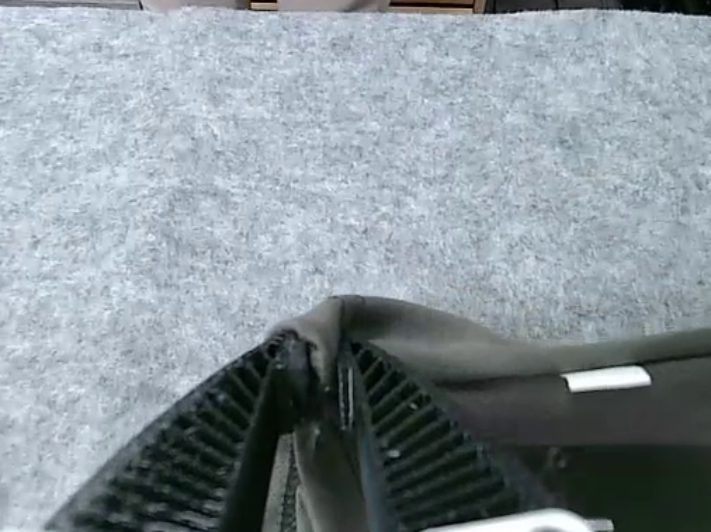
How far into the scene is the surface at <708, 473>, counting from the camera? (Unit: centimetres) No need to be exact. 17 cm
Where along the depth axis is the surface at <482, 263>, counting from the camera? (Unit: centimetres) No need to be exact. 22 cm
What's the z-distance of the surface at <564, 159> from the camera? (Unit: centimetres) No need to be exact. 24 cm
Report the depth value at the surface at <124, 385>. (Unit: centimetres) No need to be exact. 21 cm
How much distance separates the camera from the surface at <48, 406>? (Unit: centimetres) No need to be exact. 20 cm
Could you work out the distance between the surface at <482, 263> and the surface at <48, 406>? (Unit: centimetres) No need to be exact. 15 cm
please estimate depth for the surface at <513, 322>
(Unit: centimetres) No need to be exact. 21 cm
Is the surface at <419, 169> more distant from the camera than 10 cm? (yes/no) Yes
